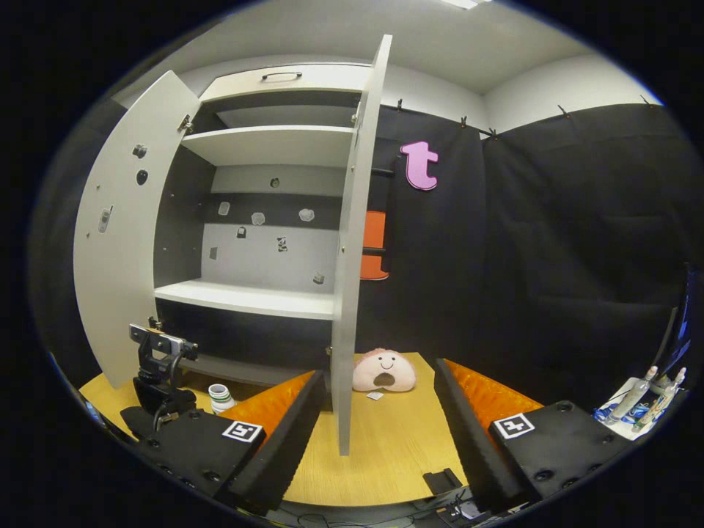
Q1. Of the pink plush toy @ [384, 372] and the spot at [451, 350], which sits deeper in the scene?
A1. the spot at [451, 350]

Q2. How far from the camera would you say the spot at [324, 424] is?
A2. approx. 452 mm

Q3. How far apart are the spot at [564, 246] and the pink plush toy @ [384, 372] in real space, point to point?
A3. approx. 939 mm

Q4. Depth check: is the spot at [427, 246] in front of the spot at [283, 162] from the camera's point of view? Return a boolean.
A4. false

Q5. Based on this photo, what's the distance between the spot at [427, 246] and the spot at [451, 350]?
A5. approx. 645 mm

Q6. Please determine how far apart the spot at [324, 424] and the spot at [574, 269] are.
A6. approx. 1107 mm

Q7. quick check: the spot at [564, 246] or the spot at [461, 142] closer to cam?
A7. the spot at [564, 246]

